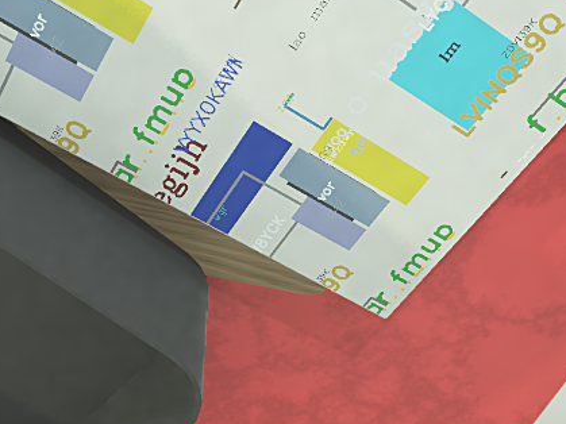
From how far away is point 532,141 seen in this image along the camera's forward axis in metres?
0.29

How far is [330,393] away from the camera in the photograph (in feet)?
1.31

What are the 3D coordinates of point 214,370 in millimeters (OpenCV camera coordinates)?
(-42, 95, 385)

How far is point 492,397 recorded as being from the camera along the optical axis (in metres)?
0.41

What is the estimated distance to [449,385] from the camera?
402 millimetres

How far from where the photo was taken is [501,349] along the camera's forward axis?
39.0cm

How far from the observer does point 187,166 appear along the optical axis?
29.0cm

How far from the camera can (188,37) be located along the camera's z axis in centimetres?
26.1

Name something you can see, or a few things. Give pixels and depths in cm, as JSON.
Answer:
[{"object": "book", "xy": [270, 42], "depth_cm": 26.5}]

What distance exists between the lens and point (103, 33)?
0.26 meters
